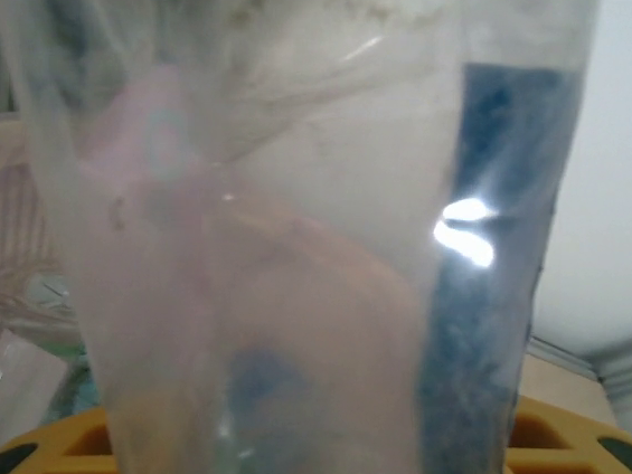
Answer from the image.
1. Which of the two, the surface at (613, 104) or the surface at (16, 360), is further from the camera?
the surface at (613, 104)
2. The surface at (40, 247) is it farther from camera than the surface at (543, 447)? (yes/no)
yes
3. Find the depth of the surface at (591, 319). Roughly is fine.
about 91 cm
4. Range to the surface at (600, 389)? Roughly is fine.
about 92 cm
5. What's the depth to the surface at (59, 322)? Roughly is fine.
about 24 cm
